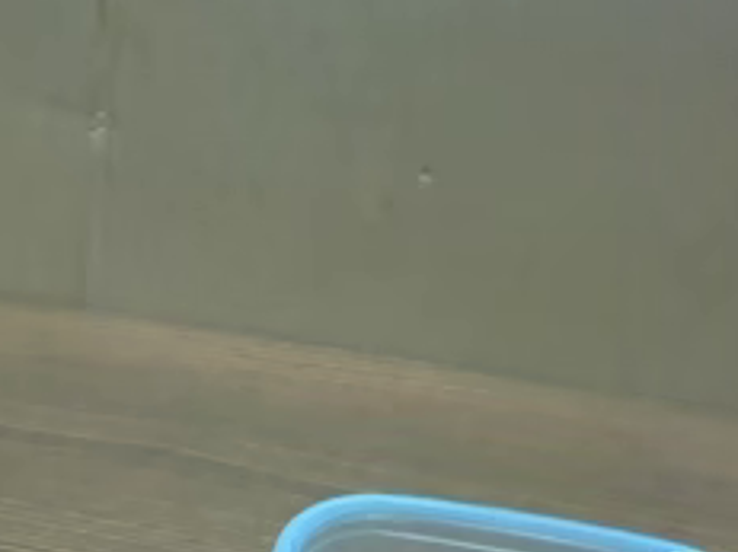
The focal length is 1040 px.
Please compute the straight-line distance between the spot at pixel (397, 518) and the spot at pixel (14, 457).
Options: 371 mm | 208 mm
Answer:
208 mm
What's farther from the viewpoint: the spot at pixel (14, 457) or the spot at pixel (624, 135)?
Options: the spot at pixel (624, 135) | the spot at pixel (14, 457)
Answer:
the spot at pixel (624, 135)
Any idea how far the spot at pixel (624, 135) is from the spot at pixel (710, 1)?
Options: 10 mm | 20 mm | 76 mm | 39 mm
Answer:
76 mm
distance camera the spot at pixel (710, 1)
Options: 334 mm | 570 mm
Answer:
570 mm
